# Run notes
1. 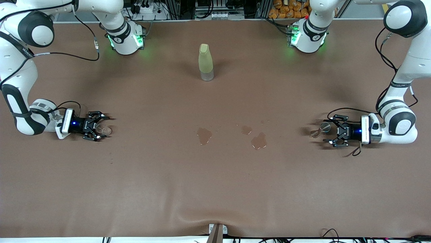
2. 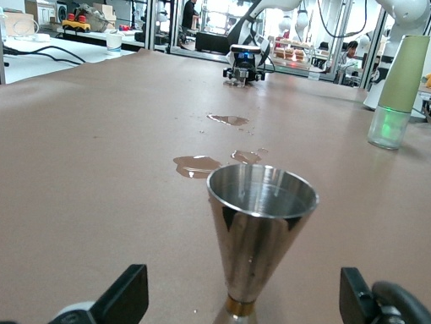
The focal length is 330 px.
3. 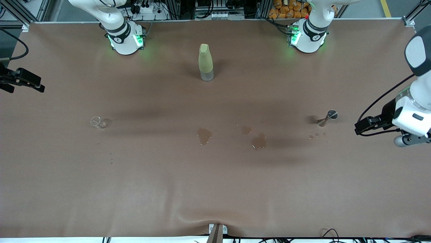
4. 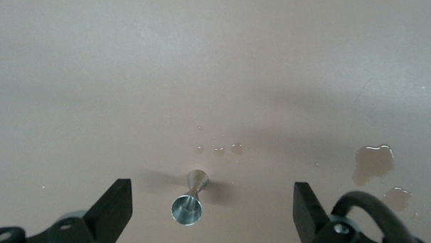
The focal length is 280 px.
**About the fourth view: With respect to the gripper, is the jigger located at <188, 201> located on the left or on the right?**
left

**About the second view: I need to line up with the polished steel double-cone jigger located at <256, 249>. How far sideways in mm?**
right 7 millimeters

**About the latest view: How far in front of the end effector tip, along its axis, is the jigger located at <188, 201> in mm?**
roughly 273 millimeters

